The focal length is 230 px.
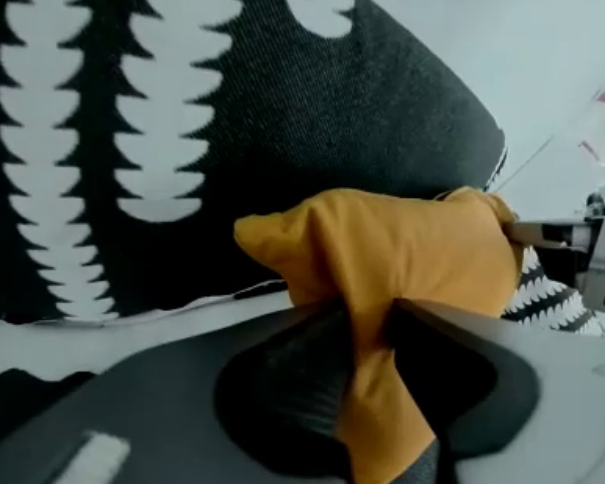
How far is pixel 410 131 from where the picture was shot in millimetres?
197

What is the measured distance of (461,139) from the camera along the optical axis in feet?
0.792

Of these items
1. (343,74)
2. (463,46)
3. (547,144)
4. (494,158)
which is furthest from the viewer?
(547,144)

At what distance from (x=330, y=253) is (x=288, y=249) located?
0.070 ft

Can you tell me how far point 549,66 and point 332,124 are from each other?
53.8cm

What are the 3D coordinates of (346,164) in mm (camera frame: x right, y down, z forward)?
(35, -65, 191)

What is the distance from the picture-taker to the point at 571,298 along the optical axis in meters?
0.276

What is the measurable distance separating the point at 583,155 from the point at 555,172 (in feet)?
0.460

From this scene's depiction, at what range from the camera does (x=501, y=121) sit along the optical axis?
13.43 inches

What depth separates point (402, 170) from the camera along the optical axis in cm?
22.7

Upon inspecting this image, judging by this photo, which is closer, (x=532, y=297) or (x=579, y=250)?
(x=579, y=250)

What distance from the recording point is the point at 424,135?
0.207 m

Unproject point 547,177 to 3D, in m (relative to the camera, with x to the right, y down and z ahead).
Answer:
(0.937, -0.212, 0.568)

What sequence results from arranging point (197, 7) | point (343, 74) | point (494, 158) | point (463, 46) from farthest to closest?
point (494, 158), point (463, 46), point (343, 74), point (197, 7)

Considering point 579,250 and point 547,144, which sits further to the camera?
point 547,144

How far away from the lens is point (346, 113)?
15.5 centimetres

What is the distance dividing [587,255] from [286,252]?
1.011 ft

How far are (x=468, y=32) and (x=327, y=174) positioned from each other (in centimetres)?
26.1

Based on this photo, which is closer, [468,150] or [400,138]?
[400,138]

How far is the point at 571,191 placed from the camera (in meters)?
0.505

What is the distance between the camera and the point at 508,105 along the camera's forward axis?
300 millimetres

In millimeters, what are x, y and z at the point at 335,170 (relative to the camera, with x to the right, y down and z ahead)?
(26, -59, 191)

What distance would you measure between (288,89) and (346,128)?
0.058 metres
